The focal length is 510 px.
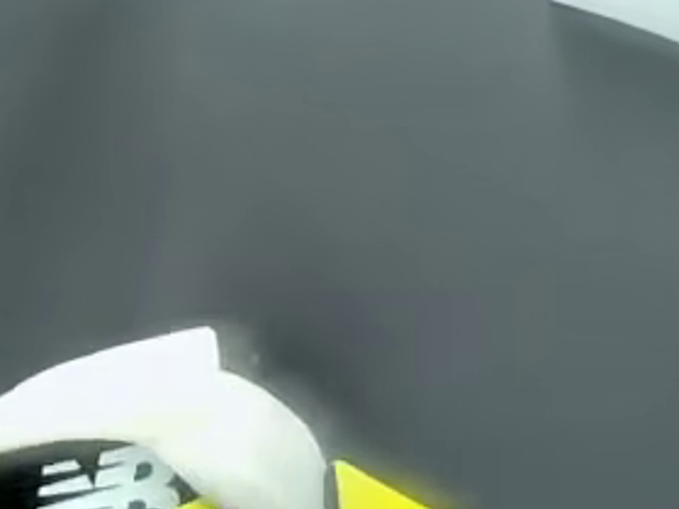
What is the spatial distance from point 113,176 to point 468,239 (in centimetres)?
14.3

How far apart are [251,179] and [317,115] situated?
0.037 m

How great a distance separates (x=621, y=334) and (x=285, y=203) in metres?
0.150

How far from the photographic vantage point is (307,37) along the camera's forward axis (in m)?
0.205

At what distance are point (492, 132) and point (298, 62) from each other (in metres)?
0.085

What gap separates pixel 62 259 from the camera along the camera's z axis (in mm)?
185

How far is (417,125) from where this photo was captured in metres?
0.201

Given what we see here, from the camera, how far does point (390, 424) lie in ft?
0.601

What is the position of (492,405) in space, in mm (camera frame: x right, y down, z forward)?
(60, 57, 186)

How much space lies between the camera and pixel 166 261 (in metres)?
0.187

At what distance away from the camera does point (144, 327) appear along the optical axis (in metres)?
0.183

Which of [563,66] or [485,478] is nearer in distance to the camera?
[485,478]

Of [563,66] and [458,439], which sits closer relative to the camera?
[458,439]

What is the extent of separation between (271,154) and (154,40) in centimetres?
7.8

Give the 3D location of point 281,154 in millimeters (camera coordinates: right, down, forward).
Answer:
(-22, -39, 196)

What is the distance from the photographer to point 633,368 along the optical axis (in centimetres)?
19.1

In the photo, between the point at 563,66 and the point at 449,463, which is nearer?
the point at 449,463

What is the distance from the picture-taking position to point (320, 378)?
7.25 inches

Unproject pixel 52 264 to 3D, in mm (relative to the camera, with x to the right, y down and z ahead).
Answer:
(-115, 3, 185)

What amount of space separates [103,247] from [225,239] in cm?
5.0

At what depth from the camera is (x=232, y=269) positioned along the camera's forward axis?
0.188 m
